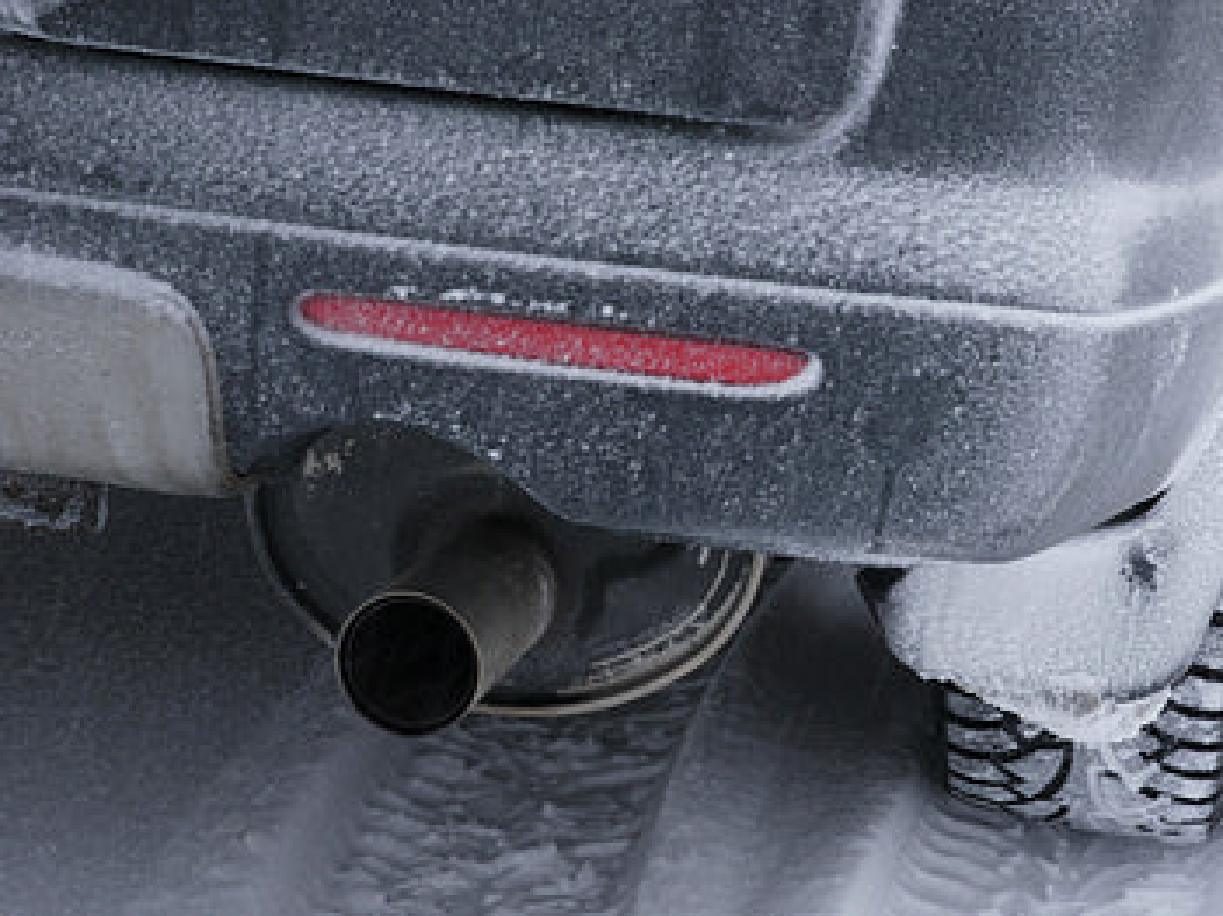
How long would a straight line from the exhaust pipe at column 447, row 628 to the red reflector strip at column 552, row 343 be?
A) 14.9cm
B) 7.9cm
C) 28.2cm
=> C
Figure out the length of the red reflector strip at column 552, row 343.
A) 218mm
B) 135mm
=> A
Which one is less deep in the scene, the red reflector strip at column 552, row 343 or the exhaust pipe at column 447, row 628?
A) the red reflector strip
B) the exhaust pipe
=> A
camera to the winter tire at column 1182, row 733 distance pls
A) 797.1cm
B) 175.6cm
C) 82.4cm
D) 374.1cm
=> B
